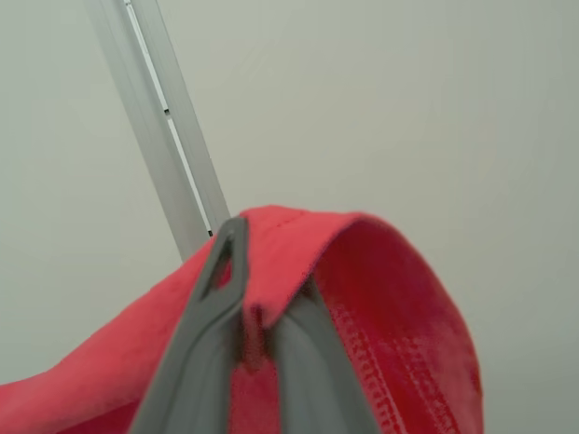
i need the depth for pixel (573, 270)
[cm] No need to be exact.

The camera is 45 centimetres from pixel (573, 270).

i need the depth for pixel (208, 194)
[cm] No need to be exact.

The camera is 52 centimetres from pixel (208, 194).

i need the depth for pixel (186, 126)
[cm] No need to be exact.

The camera is 50 centimetres from pixel (186, 126).

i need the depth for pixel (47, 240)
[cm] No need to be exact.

The camera is 60 centimetres from pixel (47, 240).

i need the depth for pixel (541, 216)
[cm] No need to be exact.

The camera is 45 centimetres from pixel (541, 216).

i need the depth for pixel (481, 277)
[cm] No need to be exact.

The camera is 47 centimetres from pixel (481, 277).

